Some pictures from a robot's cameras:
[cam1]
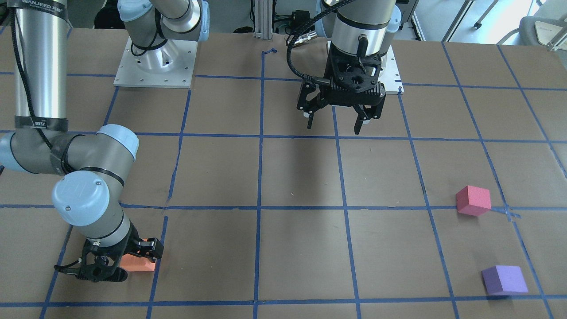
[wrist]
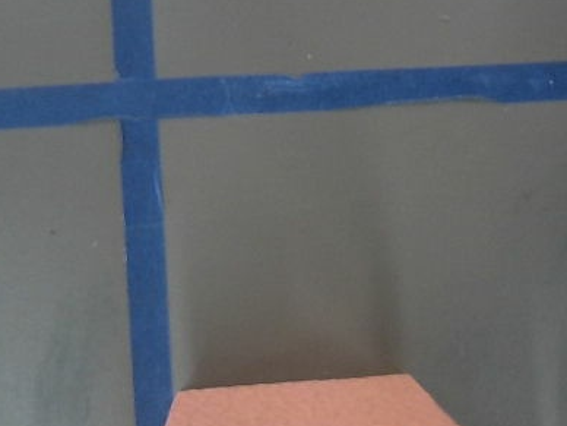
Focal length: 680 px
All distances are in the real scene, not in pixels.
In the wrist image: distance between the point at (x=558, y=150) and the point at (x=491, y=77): 1 in
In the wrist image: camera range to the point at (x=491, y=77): 7 in
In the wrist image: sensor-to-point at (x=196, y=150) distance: 7 in
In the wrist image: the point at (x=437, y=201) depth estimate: 7 in
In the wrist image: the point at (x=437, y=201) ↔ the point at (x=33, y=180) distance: 4 in
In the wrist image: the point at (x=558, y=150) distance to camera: 7 in
